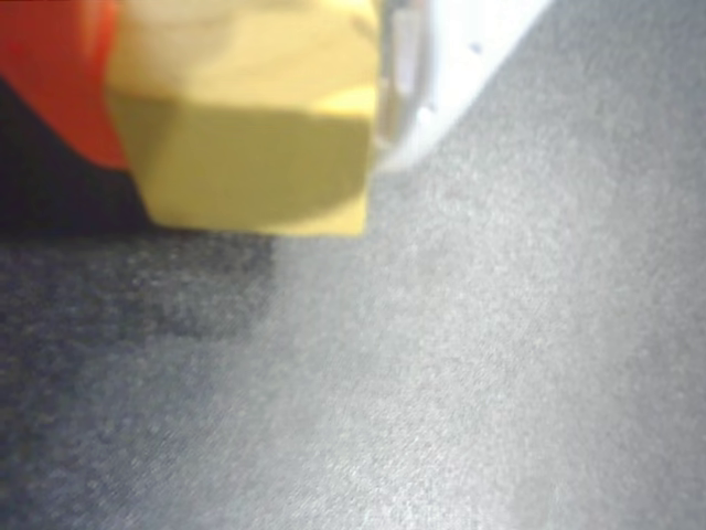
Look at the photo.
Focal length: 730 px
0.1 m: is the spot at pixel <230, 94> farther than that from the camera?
no

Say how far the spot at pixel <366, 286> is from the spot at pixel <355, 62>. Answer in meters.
about 0.043 m

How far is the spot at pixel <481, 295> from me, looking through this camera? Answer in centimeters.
about 10.0 cm

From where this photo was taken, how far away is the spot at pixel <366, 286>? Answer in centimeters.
about 10.0 cm

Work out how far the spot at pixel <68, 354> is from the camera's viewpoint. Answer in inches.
about 3.9 in

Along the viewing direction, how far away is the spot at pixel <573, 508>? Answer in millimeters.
about 97 mm

